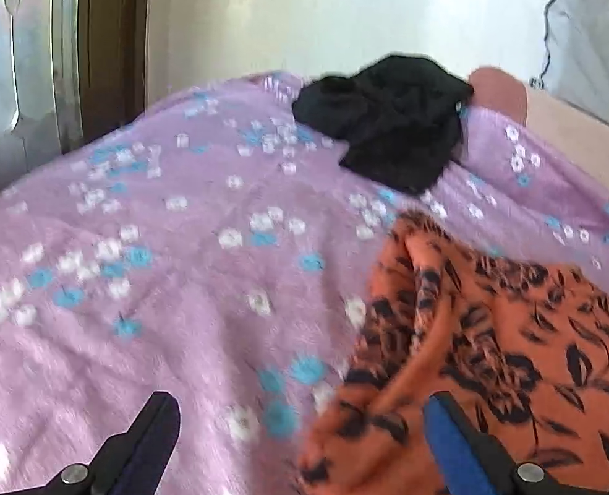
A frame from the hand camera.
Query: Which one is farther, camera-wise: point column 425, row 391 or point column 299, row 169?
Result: Point column 299, row 169.
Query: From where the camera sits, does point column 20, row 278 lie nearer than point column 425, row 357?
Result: No.
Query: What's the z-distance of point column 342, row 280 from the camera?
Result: Around 0.31 m.
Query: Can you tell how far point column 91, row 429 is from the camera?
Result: Around 0.16 m.
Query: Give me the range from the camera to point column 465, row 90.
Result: Around 0.59 m.
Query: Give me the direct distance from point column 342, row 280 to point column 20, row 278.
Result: Around 0.27 m.
